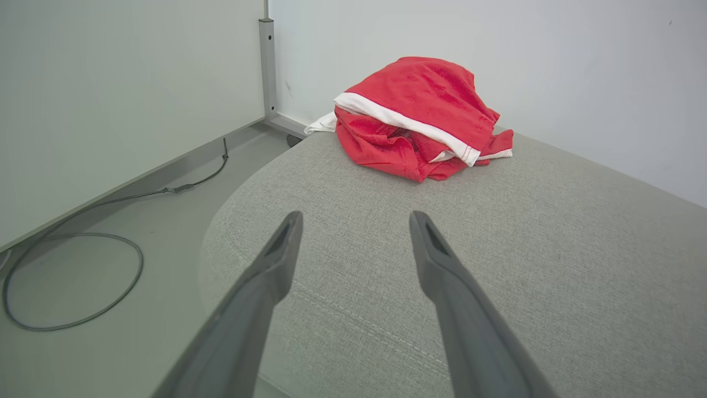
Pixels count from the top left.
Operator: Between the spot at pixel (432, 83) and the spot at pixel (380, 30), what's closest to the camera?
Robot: The spot at pixel (432, 83)
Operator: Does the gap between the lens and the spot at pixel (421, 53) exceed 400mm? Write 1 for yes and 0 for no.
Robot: 1
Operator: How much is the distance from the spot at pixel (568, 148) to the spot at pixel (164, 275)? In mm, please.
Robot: Around 927mm
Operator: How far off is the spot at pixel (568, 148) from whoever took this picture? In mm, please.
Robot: Around 617mm
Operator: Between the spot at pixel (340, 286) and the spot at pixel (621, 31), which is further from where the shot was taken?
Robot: The spot at pixel (621, 31)
